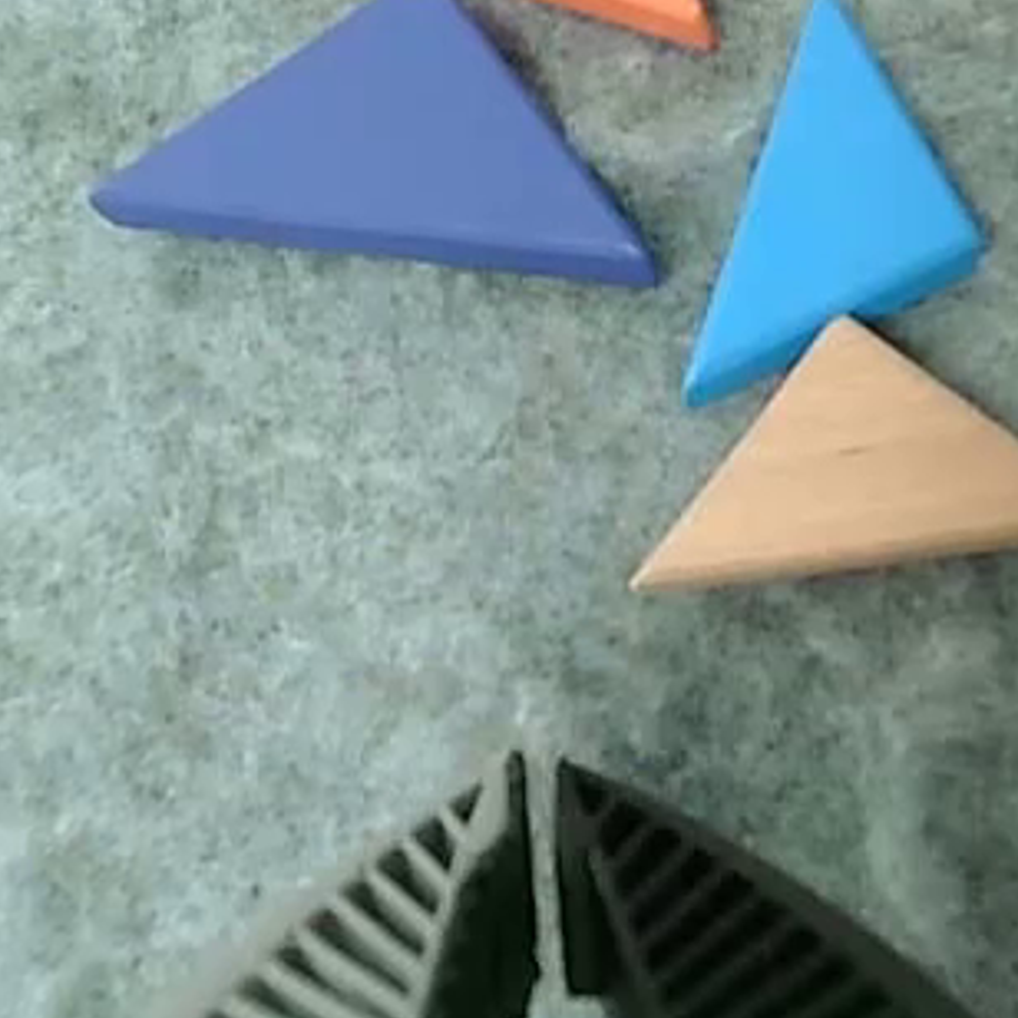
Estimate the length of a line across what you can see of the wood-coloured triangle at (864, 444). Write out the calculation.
Real size ≈ 2.5 cm
Edges: (848, 317), (881, 567)
Size in pixels = √((881 - 848)² + (567 - 317)²) = 252 px
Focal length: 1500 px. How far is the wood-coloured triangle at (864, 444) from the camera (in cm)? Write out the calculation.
Distance from the camera = focal length × real size / size in pixels = 1500 × 2.5 / 252 = 14.9 cm
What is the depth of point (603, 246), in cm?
15.6
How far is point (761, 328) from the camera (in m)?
0.153
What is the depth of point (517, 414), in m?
0.161
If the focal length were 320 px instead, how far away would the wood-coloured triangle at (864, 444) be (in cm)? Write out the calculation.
Distance from the camera = focal length × real size / size in pixels = 320 × 2.5 / 252 = 3.2 cm
